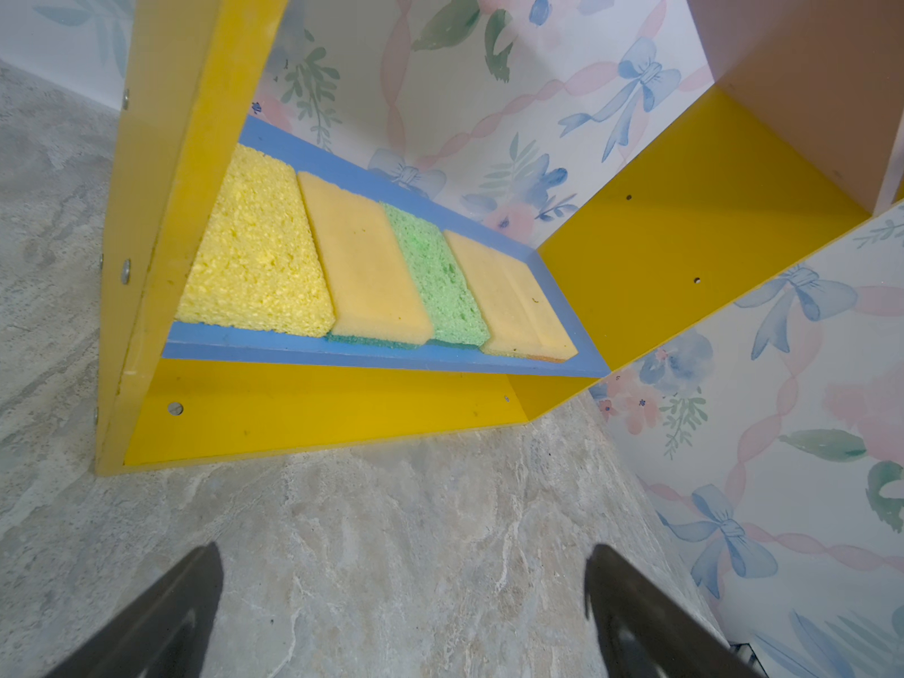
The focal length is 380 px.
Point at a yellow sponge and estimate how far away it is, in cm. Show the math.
Position in the image: (526, 328)
Opposite edges: (466, 237), (533, 358)
Span in the image = sqrt((533 - 466)^2 + (358 - 237)^2) = 138 px
Physical span ≈ 12.4 cm
Distance from the camera = focal length * physical span / span in the image = 380 * 12.4 / 138 = 34.1 cm
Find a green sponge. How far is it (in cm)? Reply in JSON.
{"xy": [451, 304], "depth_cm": 28.2}
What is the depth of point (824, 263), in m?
0.614
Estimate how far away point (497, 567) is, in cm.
39.4
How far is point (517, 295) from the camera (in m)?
0.366
